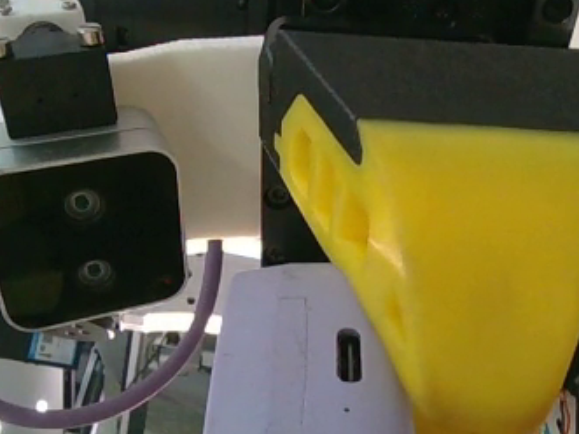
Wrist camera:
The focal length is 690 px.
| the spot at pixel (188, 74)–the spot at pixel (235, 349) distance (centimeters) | 8.7 |
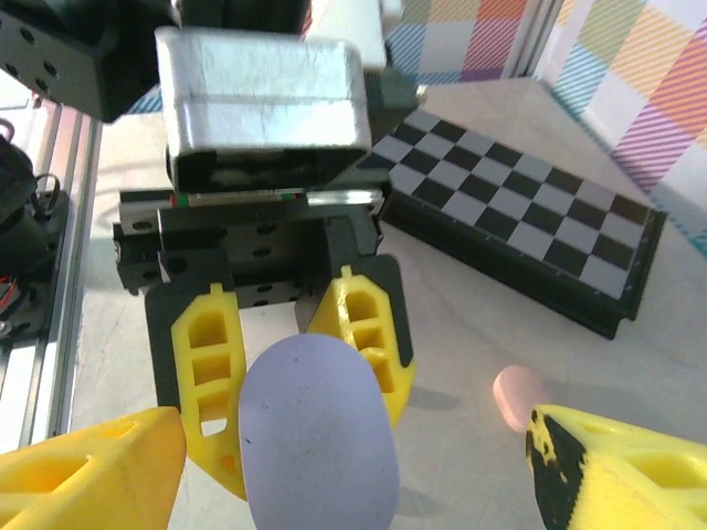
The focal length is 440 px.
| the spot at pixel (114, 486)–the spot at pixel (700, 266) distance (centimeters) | 64.2 |
